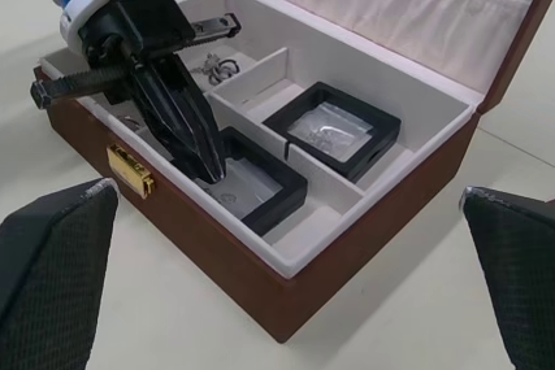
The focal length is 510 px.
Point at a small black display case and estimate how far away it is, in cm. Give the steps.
Position in the image: (347, 134)
Edge pixels: (295, 99), (381, 154)
Size in the image = √((381 - 295)² + (154 - 99)²) = 102 px
Real size ≈ 7.0 cm
Distance from the camera = focal length × real size / size in the image = 510 × 7.0 / 102 = 35.0 cm
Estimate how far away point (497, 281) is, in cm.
8.9
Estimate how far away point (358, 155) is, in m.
0.31
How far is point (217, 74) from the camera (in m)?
0.39
